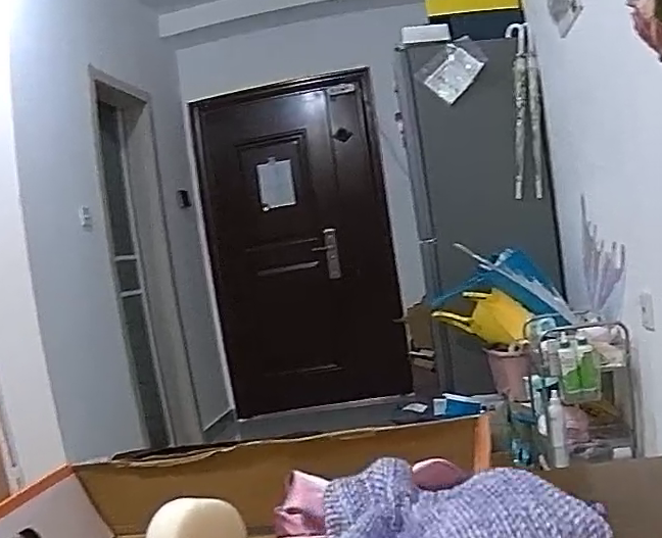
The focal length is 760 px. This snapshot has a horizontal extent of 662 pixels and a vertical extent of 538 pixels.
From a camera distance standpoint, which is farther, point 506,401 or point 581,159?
point 506,401

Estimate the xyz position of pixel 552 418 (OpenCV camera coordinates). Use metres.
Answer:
(0.602, 0.397, 1.987)

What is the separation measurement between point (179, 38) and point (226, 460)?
15.409 feet

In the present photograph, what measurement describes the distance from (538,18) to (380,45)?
2.091 m

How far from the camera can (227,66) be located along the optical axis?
4865 mm

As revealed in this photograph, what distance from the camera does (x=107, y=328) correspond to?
11.159ft

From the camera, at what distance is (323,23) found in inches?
187.11

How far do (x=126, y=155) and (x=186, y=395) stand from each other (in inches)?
55.26

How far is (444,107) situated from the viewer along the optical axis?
3.026m

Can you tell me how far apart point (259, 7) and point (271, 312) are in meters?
1.972

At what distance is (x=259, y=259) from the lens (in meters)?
4.917

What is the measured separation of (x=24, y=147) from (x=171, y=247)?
1.525 metres

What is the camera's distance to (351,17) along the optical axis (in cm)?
472.4

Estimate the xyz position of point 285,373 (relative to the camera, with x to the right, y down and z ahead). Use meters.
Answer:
(-0.295, 0.668, 4.901)

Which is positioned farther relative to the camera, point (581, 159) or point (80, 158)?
point (80, 158)

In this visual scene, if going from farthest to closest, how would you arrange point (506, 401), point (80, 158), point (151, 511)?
point (80, 158) → point (506, 401) → point (151, 511)

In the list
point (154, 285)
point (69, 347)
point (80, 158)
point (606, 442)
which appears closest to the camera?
point (606, 442)

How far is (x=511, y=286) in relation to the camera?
8.377ft

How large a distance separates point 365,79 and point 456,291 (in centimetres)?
231.4

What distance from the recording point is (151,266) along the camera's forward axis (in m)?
4.131

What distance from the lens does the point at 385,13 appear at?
184.46 inches

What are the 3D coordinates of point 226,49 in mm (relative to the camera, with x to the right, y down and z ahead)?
(-701, -1466, 4850)

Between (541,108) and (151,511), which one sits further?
(541,108)
